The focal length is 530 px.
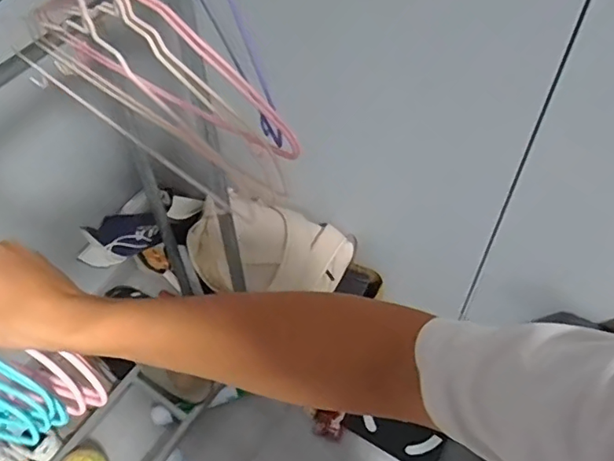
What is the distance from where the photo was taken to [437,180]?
1185mm

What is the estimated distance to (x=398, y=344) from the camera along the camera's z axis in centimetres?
33.7

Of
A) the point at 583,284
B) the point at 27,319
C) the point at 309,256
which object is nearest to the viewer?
the point at 27,319

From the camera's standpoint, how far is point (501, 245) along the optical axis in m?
1.275

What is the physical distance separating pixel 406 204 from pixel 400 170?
0.358 feet

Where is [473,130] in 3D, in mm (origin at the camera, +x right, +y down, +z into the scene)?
(300, -180, 1031)

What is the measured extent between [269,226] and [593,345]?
3.775 feet

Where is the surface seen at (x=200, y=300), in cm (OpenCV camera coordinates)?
(-7.7, 5.0, 36.9)

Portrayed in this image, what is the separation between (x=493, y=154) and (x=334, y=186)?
39.3cm

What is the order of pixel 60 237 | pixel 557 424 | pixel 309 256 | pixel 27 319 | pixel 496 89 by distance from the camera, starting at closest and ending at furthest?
1. pixel 557 424
2. pixel 27 319
3. pixel 496 89
4. pixel 309 256
5. pixel 60 237

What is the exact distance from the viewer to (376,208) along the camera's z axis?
4.390 feet

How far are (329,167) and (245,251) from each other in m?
0.348

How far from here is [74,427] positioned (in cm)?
154.9

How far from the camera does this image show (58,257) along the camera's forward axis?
166.9 cm

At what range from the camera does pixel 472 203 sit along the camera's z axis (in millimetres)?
1199

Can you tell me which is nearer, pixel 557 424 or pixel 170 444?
pixel 557 424

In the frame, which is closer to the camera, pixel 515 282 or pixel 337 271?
pixel 515 282

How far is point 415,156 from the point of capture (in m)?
1.152

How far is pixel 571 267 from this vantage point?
122.2 centimetres

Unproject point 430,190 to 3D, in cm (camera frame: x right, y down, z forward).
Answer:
(26.7, -8.4, 122.1)

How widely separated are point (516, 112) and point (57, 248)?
137.6 centimetres

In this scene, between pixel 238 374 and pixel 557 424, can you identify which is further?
pixel 238 374

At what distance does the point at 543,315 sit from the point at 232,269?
2.575ft
